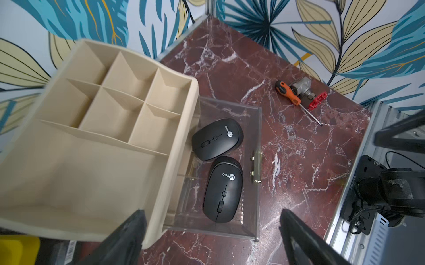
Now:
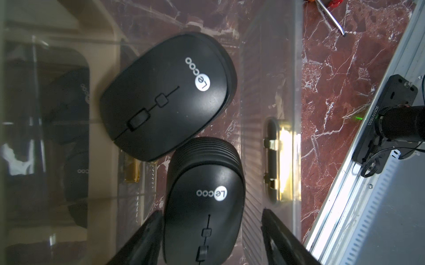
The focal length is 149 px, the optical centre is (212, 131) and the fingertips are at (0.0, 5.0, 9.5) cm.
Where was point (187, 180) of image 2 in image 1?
[219, 168]
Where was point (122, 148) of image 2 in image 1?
[196, 154]
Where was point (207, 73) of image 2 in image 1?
[231, 131]
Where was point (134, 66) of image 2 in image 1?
[206, 126]
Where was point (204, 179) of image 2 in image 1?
[226, 169]
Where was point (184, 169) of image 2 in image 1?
[218, 164]
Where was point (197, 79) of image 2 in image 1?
[228, 132]
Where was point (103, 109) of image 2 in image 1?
[193, 139]
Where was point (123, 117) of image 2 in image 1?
[200, 142]
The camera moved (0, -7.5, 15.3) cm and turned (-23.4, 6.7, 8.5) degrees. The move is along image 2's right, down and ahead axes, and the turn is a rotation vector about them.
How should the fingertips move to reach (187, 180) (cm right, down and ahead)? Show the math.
Same point in image 1: (219, 168)
Lens distortion: small
Without the rotation = (219, 168) rotated by (23.4, -6.7, -8.5) degrees = (202, 106)
Parallax in y = 106 − 180 = -74 px
Pixels from centre = 106 − 131 = -25 px
Depth = (focal length × move down − pixels from centre × move ahead) ÷ parallax = (149 × (-7.5) − (-25) × 15.3) ÷ (-74) = (-1117.5 − (-382.5)) ÷ (-74) = -735 ÷ (-74) = 9.9 cm
Right of the camera ≈ -1.6 cm
Down from the camera ≈ 3.1 cm
From the fingertips = (right, down, depth) − fingertips = (-1.6, 3.1, 9.9) − (0.0, 5.0, 9.5) = (-1.6, -1.9, 0.4) cm
If I closed now, would that point be between the fingertips? maybe
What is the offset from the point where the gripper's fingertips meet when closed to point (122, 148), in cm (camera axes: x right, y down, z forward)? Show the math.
Same point in image 1: (196, 154)
Lens distortion: small
Without the rotation = (196, 154) rotated by (23.4, -6.7, -8.5) degrees = (177, 96)
Parallax in x = 177 − 122 = 55 px
Pixels from centre = 177 − 212 = -35 px
Depth = (focal length × move right − pixels from centre × move ahead) ÷ parallax = (149 × 0 − (-35) × 15.3) ÷ 55 = (0 − (-535.5)) ÷ 55 = 535.5 ÷ 55 = 9.7 cm
Right of the camera = (x − centre x) × depth ÷ focal length = (122 − 212) × 9.7 ÷ 149 = -5.9 cm
Down from the camera = (y − centre y) × depth ÷ focal length = (148 − 131) × 9.7 ÷ 149 = 1.1 cm
From the fingertips = (right, down, depth) − fingertips = (-5.9, 1.1, 9.7) − (0.0, 5.0, 9.5) = (-5.9, -3.9, 0.2) cm
If I closed now, would that point be between the fingertips? no
